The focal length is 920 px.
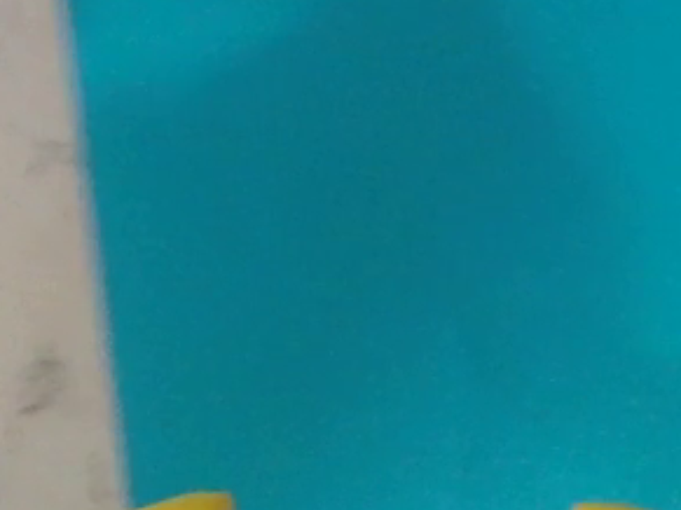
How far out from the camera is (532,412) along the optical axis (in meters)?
0.11

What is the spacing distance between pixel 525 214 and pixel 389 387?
2.9 centimetres

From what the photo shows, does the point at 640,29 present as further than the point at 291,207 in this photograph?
No

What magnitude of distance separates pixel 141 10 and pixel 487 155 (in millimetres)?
58

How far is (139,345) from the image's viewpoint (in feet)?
0.47

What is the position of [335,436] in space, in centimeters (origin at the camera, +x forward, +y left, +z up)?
(12.4, 0.0, -2.4)

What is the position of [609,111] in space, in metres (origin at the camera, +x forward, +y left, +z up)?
(0.097, -0.029, 0.016)

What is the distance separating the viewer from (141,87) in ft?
0.44

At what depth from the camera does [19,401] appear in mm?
160

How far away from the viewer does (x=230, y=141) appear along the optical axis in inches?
4.99

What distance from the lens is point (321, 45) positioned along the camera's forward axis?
0.12m

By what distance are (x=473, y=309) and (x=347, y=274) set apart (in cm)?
1.8

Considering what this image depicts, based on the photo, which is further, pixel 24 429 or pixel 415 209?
pixel 24 429

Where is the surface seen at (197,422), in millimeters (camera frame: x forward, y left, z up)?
(138, 21, -24)

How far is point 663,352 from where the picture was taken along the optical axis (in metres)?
0.10

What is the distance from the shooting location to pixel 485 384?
0.363ft

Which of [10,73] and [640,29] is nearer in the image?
[640,29]

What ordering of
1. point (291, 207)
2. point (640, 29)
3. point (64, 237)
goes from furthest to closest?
point (64, 237) > point (291, 207) > point (640, 29)

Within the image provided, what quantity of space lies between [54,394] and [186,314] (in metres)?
0.03

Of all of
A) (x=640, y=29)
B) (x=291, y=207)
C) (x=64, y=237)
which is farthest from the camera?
(x=64, y=237)

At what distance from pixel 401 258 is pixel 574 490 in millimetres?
34

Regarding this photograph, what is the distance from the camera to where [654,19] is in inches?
3.66

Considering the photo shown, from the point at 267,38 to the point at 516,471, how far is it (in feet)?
0.21
